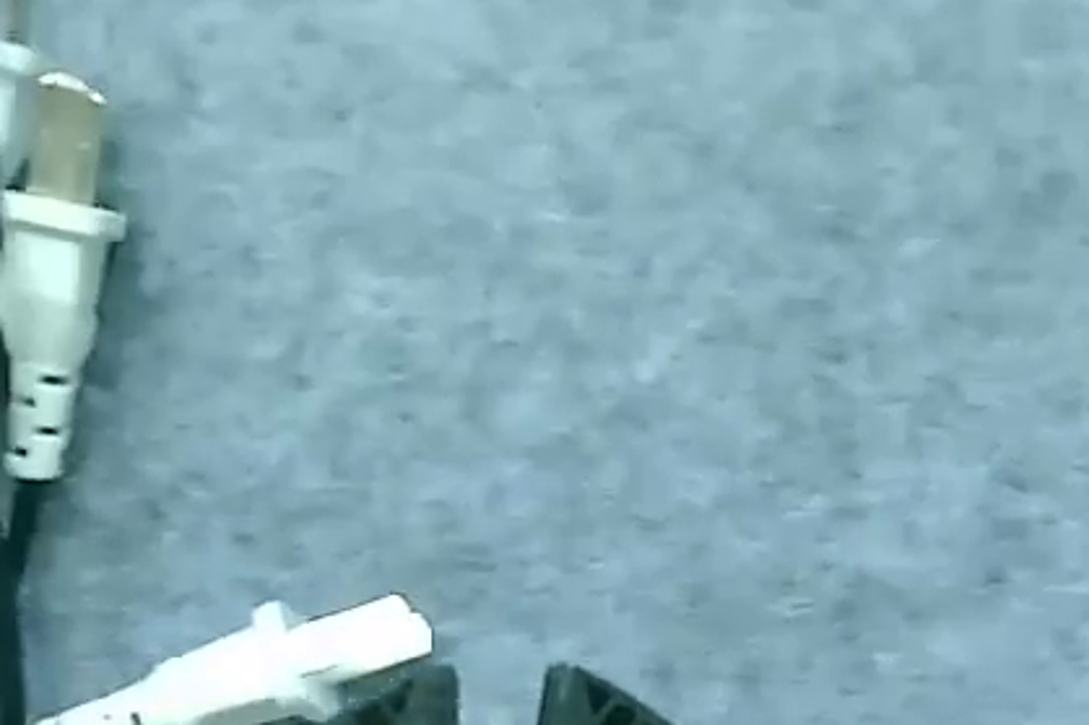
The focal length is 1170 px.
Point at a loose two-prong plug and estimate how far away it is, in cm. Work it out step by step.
Location: (243, 674)
Edges: (86, 701), (429, 636)
Apparent size = √((429 - 86)² + (701 - 636)²) = 349 px
Real size ≈ 5.2 cm
Distance = focal length × real size / apparent size = 1170 × 5.2 / 349 = 17.4 cm
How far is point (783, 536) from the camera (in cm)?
17.3
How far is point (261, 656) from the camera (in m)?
0.163
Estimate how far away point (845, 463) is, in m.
0.172
